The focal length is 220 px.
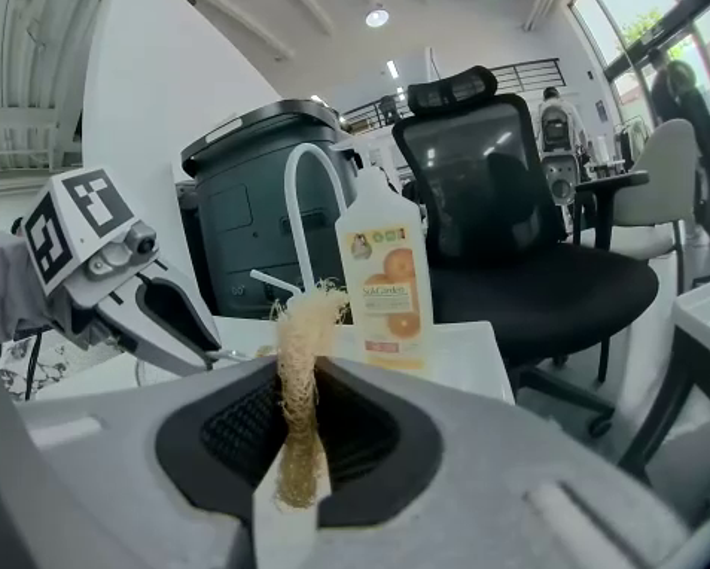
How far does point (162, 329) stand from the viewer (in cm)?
13.8

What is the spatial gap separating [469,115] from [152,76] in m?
1.138

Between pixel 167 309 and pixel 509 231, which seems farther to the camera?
pixel 509 231

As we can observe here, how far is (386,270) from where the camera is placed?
25.2 cm

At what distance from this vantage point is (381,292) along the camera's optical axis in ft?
0.864

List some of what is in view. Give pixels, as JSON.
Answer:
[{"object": "tan loofah scrubber", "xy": [301, 362]}]

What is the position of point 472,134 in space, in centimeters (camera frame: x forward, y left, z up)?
(68.8, -45.5, 51.7)

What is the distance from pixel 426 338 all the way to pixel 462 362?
0.242 ft

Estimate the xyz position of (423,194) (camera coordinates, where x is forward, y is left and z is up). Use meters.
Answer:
(0.785, -0.261, 0.320)

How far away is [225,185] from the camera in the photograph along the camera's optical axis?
0.546 meters

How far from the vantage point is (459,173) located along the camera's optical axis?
73.1cm

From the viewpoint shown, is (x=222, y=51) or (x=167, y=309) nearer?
(x=167, y=309)

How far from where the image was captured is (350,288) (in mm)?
278

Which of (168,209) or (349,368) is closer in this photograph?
(349,368)

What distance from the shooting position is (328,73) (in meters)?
4.223

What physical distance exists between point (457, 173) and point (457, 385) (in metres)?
0.733

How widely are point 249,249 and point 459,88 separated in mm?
987

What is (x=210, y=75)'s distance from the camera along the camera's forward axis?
1.351 m
